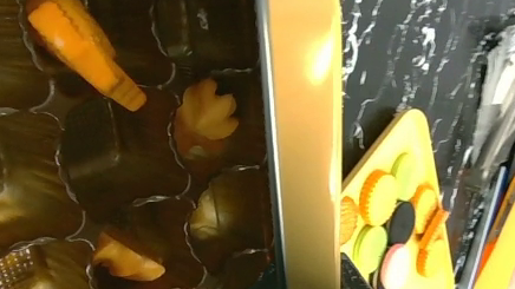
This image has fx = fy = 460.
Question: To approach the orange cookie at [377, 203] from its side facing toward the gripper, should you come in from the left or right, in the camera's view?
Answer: left

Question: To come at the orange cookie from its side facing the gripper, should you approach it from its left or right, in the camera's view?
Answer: left

